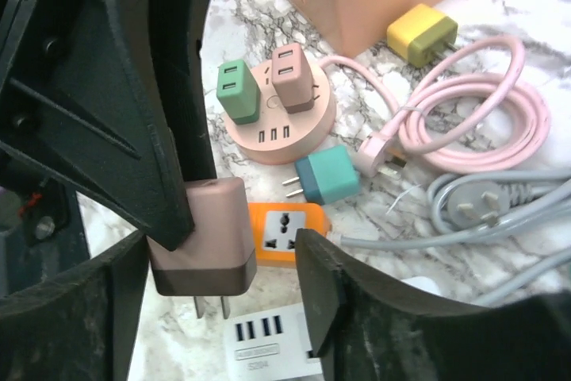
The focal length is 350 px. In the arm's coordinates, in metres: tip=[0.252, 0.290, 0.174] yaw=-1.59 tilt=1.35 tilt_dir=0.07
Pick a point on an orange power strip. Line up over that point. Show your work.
Orange power strip: pixel (277, 217)
Spot straight below the gripper: (223, 235)
Error right in the picture ≈ -0.010 m (as if seen from straight overhead; perspective puts the point's pixel right of the landing spot)
Error up in the picture ≈ 0.057 m
Picture right, in the arm's axes = (cos(yaw), sin(yaw)) = (cos(-1.59), sin(-1.59)) = (-0.019, -1.000)
Picture up, in the arm's axes = (-sin(yaw), cos(yaw)) = (1.000, -0.019)
Move = error right · picture right + error up · picture up = -0.010 · (-0.019, -1.000) + 0.057 · (1.000, -0.019) = (0.057, 0.009) m
New position = tip + move = (0.252, 0.290) + (0.057, 0.009) = (0.309, 0.299) m
Length of the move = √(0.057² + 0.009²) = 0.058 m
Lined up already (within 0.02 m)? 0.058 ≥ 0.02, so no
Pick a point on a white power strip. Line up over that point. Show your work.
White power strip: pixel (266, 336)
Spot straight below the gripper: (223, 235)
Error right in the picture ≈ -0.026 m (as if seen from straight overhead; perspective puts the point's pixel right of the landing spot)
Error up in the picture ≈ -0.035 m
Picture right, in the arm's axes = (cos(yaw), sin(yaw)) = (cos(-1.59), sin(-1.59)) = (-0.019, -1.000)
Picture up, in the arm's axes = (-sin(yaw), cos(yaw)) = (1.000, -0.019)
Move = error right · picture right + error up · picture up = -0.026 · (-0.019, -1.000) + (-0.035) · (1.000, -0.019) = (-0.035, 0.027) m
New position = tip + move = (0.252, 0.290) + (-0.035, 0.027) = (0.217, 0.317) m
Length of the move = √((-0.035)² + 0.027²) = 0.044 m
Lined up already (within 0.02 m)? 0.044 ≥ 0.02, so no
